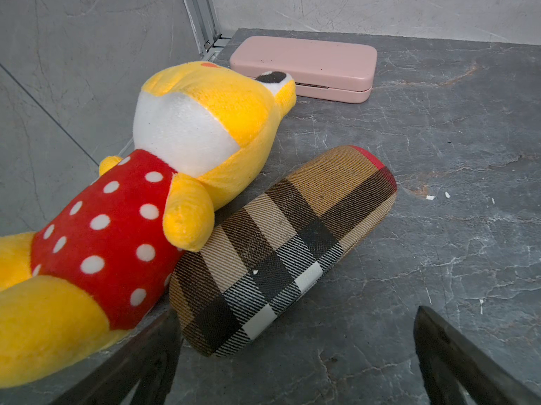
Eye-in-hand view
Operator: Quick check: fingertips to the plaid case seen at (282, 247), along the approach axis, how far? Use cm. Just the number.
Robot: 4.2
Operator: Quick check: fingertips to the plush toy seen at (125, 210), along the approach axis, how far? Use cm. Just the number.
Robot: 3.7
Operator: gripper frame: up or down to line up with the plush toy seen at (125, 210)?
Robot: up
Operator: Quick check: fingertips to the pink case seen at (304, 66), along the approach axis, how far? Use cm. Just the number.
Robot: 21.2
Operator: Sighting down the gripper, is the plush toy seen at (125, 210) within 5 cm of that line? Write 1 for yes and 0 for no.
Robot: 0
